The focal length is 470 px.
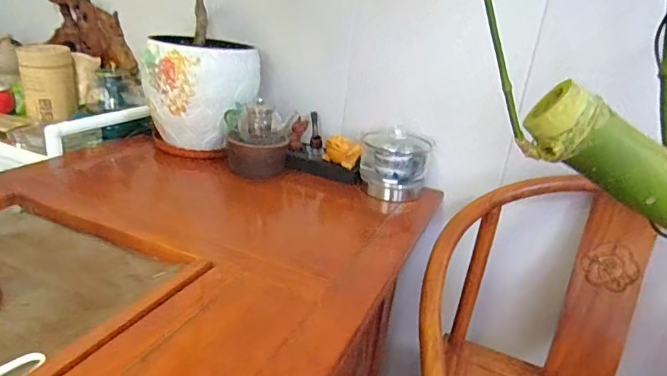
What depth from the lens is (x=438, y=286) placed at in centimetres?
79.1

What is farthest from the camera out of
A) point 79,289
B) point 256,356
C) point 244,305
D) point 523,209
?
point 523,209

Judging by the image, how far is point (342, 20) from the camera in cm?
113.9

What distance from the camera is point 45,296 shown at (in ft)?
2.15

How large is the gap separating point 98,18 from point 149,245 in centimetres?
98.4

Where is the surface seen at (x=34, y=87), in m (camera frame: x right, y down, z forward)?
(-0.822, -0.276, 1.288)

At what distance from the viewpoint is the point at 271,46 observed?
122.5 cm

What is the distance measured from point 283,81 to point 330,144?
27.8cm

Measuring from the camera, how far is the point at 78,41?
4.777 ft

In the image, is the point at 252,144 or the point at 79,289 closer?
the point at 79,289

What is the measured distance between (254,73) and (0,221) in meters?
0.60

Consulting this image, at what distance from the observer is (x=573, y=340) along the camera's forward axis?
102.1cm

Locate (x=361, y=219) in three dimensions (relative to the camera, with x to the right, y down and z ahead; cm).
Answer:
(6.1, 7.0, 102.3)

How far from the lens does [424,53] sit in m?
1.08

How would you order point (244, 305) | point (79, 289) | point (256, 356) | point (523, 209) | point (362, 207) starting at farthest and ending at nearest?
point (523, 209), point (362, 207), point (79, 289), point (244, 305), point (256, 356)

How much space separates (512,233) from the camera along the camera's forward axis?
1172mm

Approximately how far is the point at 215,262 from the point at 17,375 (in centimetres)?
28.0

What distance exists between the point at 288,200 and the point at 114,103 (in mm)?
581

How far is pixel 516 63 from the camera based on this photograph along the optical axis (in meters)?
1.03

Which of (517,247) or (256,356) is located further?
(517,247)

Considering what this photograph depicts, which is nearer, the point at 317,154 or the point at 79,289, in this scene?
the point at 79,289

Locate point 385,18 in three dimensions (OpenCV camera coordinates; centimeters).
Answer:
(12.3, -39.7, 110.0)

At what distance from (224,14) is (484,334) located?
1.07 m
